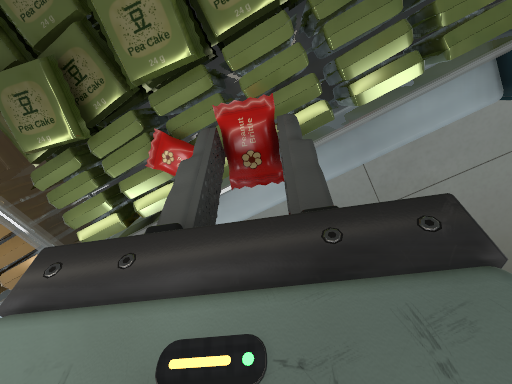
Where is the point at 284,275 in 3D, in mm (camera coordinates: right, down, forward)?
(6, 17, 55)

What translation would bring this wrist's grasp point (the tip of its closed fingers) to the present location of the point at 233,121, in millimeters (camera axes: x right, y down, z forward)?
(-8, -6, -9)

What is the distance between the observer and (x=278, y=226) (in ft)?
0.214

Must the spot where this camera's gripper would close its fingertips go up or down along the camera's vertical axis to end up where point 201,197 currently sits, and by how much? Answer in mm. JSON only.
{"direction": "down", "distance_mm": 33}

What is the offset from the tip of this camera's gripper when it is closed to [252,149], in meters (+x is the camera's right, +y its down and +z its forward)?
(0.002, 0.008, -0.007)

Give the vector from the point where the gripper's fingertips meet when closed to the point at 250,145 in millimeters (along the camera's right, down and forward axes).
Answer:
(1, 6, -7)

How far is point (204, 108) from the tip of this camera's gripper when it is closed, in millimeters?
79

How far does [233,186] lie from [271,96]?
55 millimetres

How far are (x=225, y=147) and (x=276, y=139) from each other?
28mm

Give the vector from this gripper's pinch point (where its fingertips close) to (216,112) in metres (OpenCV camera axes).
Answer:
(-0.018, -0.012, -0.006)

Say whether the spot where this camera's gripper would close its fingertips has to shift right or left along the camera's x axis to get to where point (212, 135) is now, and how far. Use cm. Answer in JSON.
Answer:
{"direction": "left", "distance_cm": 1.9}

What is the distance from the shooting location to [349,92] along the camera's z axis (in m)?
0.200

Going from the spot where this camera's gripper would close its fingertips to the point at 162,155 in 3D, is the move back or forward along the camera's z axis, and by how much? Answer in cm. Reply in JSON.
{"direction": "forward", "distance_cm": 6.2}

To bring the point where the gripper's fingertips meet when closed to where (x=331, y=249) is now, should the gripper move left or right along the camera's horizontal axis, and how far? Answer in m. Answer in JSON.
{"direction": "right", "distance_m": 0.020}

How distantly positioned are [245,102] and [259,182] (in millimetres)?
45

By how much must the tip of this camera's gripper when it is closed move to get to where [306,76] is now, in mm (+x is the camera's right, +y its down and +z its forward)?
(41, -55, 48)

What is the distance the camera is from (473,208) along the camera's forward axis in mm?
702

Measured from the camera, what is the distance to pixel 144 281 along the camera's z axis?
60mm

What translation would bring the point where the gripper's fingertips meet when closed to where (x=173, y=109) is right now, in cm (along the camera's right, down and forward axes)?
(-6.3, -3.5, 6.3)

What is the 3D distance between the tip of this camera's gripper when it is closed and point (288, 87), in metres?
0.076
